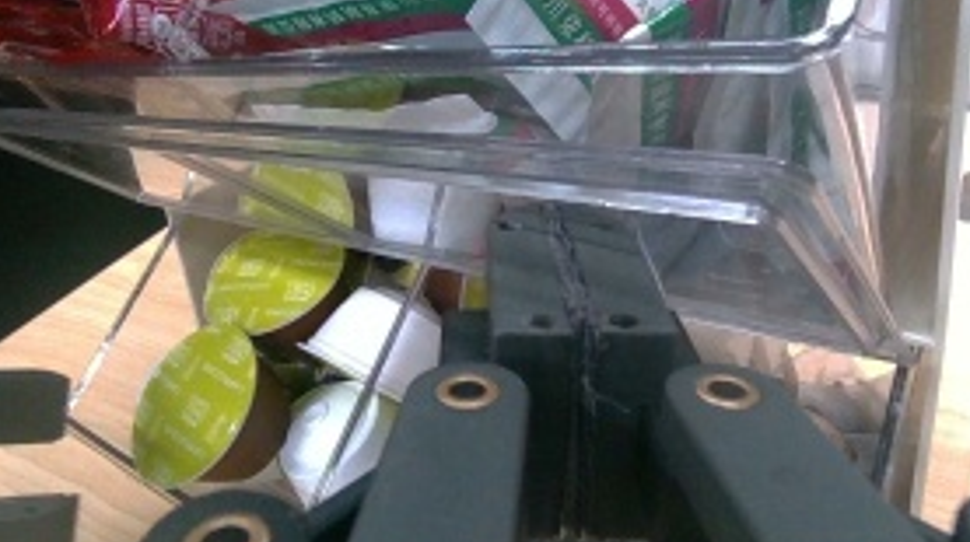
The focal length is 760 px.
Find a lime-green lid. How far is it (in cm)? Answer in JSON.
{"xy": [194, 403], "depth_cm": 23.6}
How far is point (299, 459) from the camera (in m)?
0.237
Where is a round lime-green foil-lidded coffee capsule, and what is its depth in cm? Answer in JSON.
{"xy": [278, 271], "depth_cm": 26.5}
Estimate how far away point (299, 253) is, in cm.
26.9
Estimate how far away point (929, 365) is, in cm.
14.2
